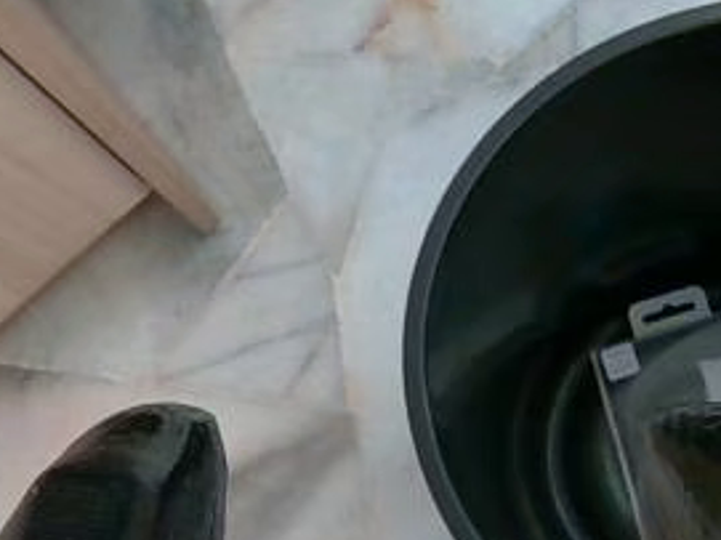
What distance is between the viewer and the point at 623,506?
646 millimetres

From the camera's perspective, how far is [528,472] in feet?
2.104

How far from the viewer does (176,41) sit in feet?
2.773

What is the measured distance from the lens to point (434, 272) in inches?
17.29

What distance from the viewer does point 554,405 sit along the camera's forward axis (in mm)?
665

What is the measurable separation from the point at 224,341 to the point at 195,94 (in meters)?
0.198

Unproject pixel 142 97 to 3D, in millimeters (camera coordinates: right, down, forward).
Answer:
(-167, -130, 835)

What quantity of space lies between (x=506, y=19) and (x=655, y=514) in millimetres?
726

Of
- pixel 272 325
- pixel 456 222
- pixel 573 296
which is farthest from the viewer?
pixel 272 325

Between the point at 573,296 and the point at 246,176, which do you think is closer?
the point at 573,296

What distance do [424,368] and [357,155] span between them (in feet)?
1.217

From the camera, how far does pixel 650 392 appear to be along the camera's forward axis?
2.133 feet

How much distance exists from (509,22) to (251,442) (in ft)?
1.151

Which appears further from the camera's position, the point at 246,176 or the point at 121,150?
the point at 246,176

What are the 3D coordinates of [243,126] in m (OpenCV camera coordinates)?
(-0.087, -0.105, 0.809)

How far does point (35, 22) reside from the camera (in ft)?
1.836

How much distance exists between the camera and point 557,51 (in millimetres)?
775

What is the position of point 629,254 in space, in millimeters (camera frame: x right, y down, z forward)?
(154, -8, 624)

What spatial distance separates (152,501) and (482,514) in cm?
39.4

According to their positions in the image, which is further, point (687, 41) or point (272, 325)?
point (272, 325)

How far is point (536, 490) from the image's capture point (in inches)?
25.62

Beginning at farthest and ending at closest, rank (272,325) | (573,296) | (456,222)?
(272,325)
(573,296)
(456,222)

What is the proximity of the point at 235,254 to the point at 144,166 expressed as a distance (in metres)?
0.123
